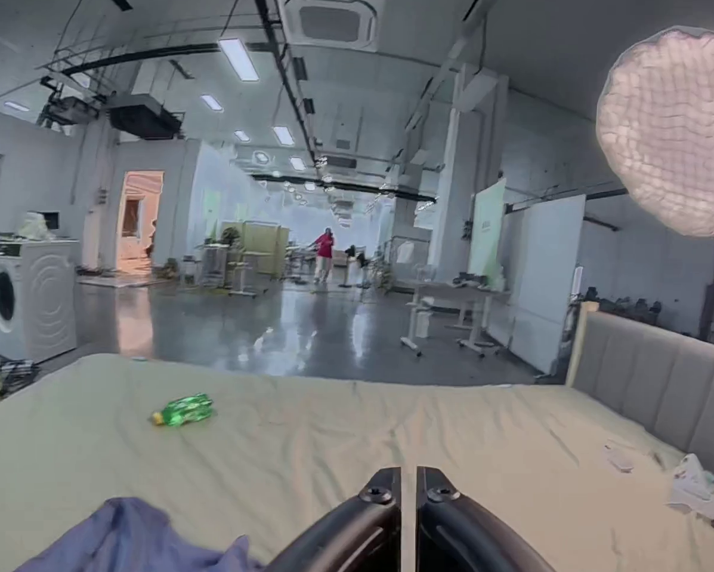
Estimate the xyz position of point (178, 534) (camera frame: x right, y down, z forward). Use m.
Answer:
(-0.295, 0.366, 0.388)

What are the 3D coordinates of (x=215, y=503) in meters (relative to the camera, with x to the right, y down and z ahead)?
(-0.260, 0.363, 0.481)

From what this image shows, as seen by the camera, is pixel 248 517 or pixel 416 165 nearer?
pixel 248 517

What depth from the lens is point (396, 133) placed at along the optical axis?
25.118 feet

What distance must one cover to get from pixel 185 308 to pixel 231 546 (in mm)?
4531

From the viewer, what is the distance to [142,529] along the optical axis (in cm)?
37.0

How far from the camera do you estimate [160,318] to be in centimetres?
368.3

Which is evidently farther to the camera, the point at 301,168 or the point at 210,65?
the point at 301,168

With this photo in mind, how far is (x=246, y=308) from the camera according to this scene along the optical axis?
4668 millimetres

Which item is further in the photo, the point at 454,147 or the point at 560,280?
the point at 454,147

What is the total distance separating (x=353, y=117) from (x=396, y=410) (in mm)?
7979

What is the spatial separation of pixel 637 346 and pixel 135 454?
1501mm

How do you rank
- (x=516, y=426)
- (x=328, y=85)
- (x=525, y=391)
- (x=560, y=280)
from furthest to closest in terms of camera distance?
1. (x=328, y=85)
2. (x=560, y=280)
3. (x=525, y=391)
4. (x=516, y=426)

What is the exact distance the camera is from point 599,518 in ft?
1.455

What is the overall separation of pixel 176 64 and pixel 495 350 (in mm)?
7783

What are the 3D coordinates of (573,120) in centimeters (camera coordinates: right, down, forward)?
(483.4, -403.6, 627.9)

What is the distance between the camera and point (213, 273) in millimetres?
6134

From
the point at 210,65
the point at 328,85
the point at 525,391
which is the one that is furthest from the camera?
the point at 328,85

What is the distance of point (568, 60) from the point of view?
14.332 ft

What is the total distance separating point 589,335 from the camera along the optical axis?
117.3 centimetres

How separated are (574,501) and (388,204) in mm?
7215

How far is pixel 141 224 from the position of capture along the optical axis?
21.113 feet

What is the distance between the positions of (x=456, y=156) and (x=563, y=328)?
14.420 ft
